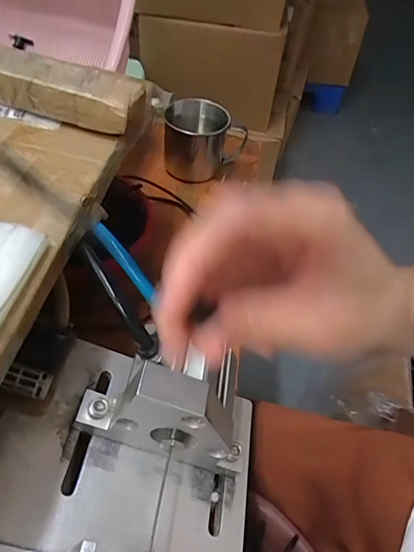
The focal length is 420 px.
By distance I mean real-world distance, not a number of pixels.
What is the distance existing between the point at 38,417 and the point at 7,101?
0.206 meters

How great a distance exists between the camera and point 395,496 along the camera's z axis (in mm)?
398

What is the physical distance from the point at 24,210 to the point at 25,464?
0.451 feet

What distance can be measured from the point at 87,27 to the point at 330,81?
200.1cm

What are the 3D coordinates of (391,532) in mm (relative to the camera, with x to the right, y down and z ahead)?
(168, 234, 386)

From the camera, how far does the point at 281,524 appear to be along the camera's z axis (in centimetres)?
43.4

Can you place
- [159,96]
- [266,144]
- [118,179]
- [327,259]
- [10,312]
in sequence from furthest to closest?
[266,144]
[118,179]
[159,96]
[10,312]
[327,259]

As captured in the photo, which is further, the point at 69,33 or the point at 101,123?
the point at 69,33

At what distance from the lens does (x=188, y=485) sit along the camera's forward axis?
10.26 inches

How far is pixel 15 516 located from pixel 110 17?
0.478 meters

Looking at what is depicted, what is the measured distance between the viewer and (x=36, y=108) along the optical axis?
0.279 meters

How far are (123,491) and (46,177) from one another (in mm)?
187

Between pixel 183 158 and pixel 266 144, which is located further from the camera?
pixel 266 144

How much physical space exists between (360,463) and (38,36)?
601mm

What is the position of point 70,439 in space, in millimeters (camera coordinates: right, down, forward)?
(-79, 95, 246)

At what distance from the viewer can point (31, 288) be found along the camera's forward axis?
0.198 m

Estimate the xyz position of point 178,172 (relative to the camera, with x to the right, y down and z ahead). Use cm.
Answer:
(-3.4, -12.3, 50.3)

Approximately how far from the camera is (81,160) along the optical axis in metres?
0.264

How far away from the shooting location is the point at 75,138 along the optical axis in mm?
279

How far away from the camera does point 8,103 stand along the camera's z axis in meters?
0.284

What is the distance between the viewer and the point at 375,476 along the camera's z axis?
40.7 cm

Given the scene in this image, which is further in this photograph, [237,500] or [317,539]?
[317,539]

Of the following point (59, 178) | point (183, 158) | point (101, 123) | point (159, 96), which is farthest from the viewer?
point (183, 158)
